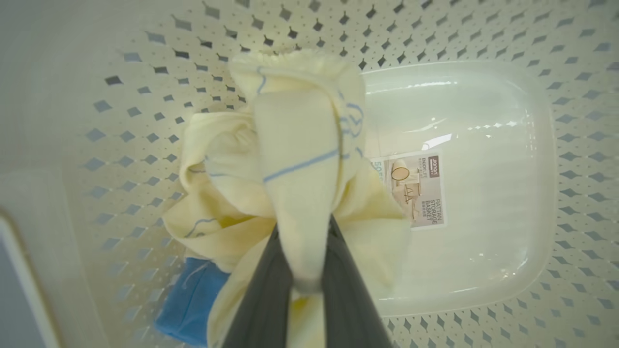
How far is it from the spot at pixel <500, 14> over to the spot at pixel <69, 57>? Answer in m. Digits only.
0.172
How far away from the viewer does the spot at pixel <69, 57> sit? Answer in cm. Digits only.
7.5
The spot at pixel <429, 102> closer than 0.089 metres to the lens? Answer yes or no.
No.
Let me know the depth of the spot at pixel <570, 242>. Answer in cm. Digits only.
14.4
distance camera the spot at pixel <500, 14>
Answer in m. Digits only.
0.099
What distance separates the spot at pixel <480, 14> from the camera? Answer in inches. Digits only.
3.9
